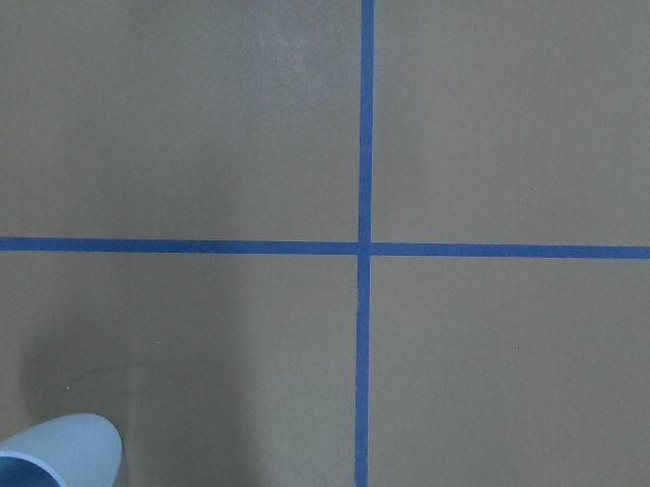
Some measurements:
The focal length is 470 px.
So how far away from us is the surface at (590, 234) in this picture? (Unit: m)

About 0.382 metres

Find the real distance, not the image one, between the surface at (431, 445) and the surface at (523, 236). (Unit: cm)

About 18.2 centimetres

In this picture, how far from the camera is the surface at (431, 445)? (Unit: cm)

About 37.0 centimetres

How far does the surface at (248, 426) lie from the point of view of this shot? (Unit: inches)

About 14.2 inches

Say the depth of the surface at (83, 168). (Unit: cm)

About 35.7 centimetres

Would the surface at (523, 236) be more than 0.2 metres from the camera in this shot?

Yes

